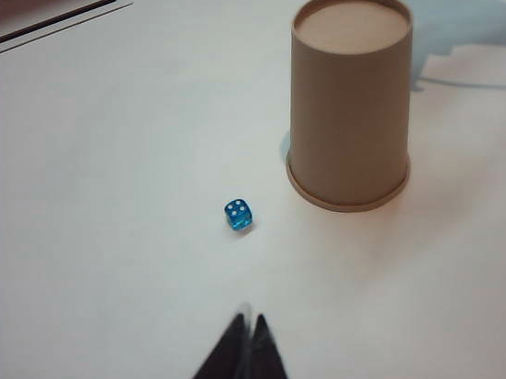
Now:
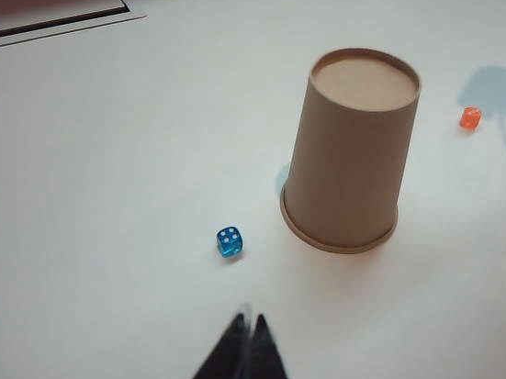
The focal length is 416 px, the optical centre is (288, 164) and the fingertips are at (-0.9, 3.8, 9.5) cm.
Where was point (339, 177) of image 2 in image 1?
[339, 131]
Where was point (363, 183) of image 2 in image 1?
[365, 133]
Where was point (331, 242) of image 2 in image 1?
[343, 202]
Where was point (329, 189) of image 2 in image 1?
[330, 145]
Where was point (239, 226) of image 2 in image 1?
[245, 197]
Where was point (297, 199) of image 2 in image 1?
[301, 163]
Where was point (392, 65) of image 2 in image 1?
[379, 3]
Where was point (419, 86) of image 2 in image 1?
[410, 19]
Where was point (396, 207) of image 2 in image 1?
[407, 155]
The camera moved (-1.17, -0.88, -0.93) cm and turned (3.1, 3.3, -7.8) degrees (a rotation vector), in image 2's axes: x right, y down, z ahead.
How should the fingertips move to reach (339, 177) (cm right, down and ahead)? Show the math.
Same point in image 1: (339, 131)
Lens distortion: small
Without the rotation = (339, 131) rotated by (-3.1, -3.3, 7.8) degrees = (317, 159)
Parallax in x = 317 - 339 = -22 px
Pixels from centre = 317 - 288 = 29 px
Depth = (focal length * move right - pixels from centre * move ahead) / parallax = (416 * (-1.17) - 29 * (-0.93)) / (-22) = (-486.72 - (-26.97)) / (-22) = -459.75 / (-22) = 20.9 cm
Right of the camera = (x - centre x) * depth / focal length = (339 - 288) * 20.9 / 416 = 2.6 cm
Down from the camera = (y - centre y) * depth / focal length = (177 - 164) * 20.9 / 416 = 0.7 cm
Offset = (right, down, depth) - fingertips = (2.6, 0.7, 20.9) - (-0.9, 3.8, 9.5) = (3.5, -3.1, 11.4) cm
Between the fingers? no
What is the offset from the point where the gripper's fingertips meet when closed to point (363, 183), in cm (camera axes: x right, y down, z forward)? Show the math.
Same point in image 1: (365, 133)
Lens distortion: small
Without the rotation = (365, 133) rotated by (-3.1, -3.3, 7.8) degrees = (342, 165)
Parallax in x = 342 - 363 = -21 px
Pixels from centre = 342 - 288 = 54 px
Depth = (focal length * move right - pixels from centre * move ahead) / parallax = (416 * (-1.17) - 54 * (-0.93)) / (-21) = (-486.72 - (-50.22)) / (-21) = -436.5 / (-21) = 20.8 cm
Right of the camera = (x - centre x) * depth / focal length = (363 - 288) * 20.8 / 416 = 3.8 cm
Down from the camera = (y - centre y) * depth / focal length = (183 - 164) * 20.8 / 416 = 0.9 cm
Offset = (right, down, depth) - fingertips = (3.8, 0.9, 20.8) - (-0.9, 3.8, 9.5) = (4.7, -2.9, 11.3) cm
Between the fingers? no
